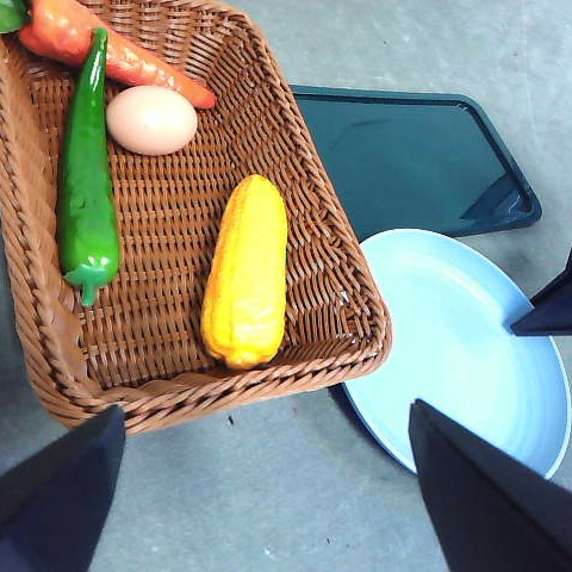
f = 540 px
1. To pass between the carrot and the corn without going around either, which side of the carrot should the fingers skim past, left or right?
Right.
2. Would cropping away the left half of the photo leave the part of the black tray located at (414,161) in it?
Yes.
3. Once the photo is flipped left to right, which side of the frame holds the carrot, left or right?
Right.
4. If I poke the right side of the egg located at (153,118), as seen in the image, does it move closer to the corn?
No.
